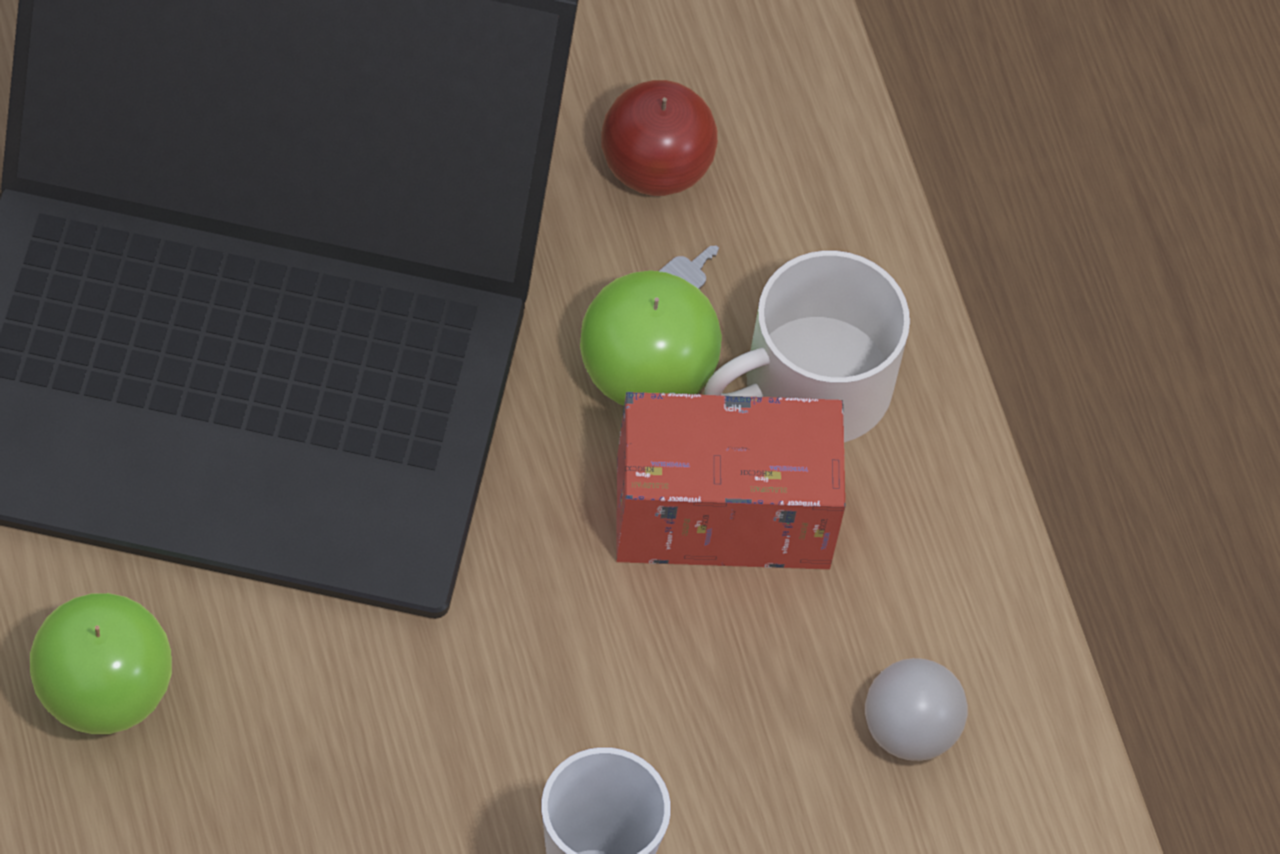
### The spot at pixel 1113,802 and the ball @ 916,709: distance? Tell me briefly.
Looks like 0.13 m.

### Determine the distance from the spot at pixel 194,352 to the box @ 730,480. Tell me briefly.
approx 0.33 m

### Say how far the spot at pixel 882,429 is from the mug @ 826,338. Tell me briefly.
0.07 m

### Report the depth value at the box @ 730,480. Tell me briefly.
Close to 2.31 m.

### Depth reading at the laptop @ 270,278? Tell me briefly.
Close to 2.43 m.

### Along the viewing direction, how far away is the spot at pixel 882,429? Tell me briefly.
Looks like 2.43 m.

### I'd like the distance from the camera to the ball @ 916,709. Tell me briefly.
Estimated at 2.28 m.

